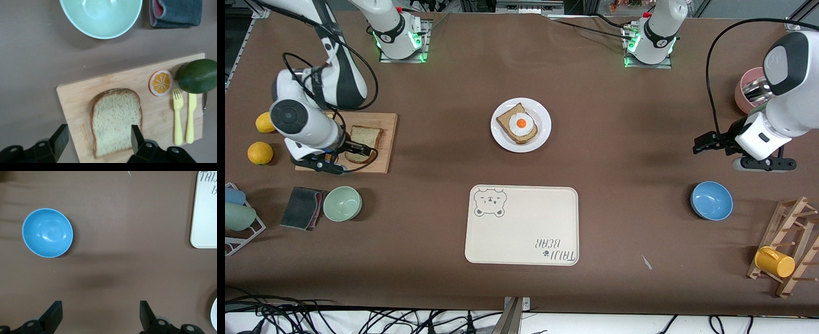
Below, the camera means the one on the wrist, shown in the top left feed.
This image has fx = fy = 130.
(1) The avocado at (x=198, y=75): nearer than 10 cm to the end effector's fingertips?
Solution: No
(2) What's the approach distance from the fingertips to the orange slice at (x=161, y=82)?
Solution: Looks like 12.3 cm.
